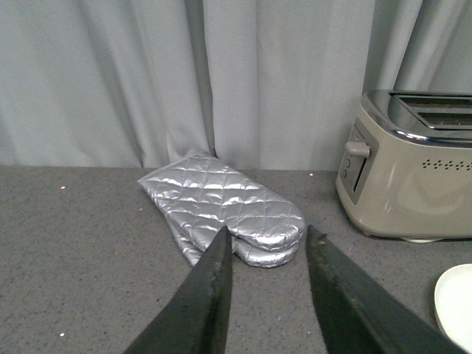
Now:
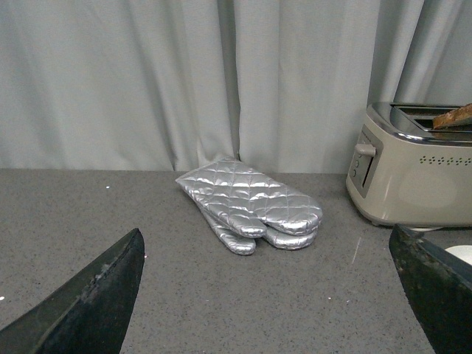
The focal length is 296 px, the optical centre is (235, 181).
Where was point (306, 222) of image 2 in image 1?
[284, 236]
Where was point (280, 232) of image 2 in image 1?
[254, 247]
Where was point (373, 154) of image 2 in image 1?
[366, 155]
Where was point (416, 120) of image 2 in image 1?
[419, 113]
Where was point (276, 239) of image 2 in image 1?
[248, 255]
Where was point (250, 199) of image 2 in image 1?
[222, 204]
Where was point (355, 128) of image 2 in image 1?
[348, 119]
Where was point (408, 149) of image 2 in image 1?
[409, 150]
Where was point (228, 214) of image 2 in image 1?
[193, 226]
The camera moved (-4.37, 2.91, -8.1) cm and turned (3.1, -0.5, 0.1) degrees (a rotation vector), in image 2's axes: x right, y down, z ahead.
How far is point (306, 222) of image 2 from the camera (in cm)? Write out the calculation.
In image 1: (284, 236)
Lens distortion: small
Without the rotation = (284, 236) rotated by (-3.1, 0.5, -0.1) degrees = (287, 253)
Disparity in y = 253 - 222 = 31 px
Pixels from centre = 253 - 181 = 72 px
Depth = (focal length * move down - pixels from centre * move ahead) / disparity = (296 * 2.91 - 72 * (-8.1)) / 31 = (861.36 - (-583.2)) / 31 = 1444.56 / 31 = 46.6 cm
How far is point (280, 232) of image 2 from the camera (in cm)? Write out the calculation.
In image 1: (254, 247)
Lens distortion: small
Without the rotation = (254, 247) rotated by (-3.1, 0.5, -0.1) degrees = (257, 264)
Disparity in y = 264 - 232 = 32 px
Pixels from centre = 264 - 181 = 83 px
Depth = (focal length * move down - pixels from centre * move ahead) / disparity = (296 * 2.91 - 83 * (-8.1)) / 32 = (861.36 - (-672.3)) / 32 = 1533.66 / 32 = 47.9 cm
